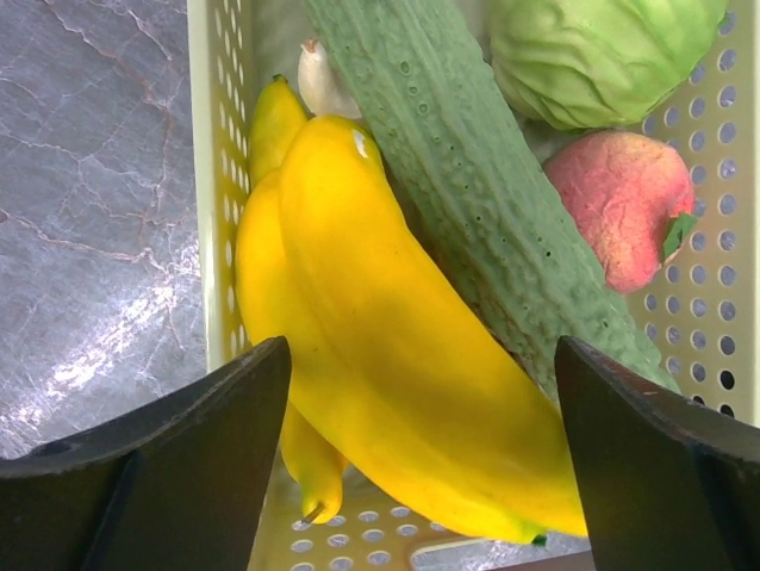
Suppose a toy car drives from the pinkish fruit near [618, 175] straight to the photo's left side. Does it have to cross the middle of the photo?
yes
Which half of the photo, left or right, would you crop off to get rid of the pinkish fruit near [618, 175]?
right
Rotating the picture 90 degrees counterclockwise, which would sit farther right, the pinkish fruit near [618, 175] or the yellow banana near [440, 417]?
the yellow banana
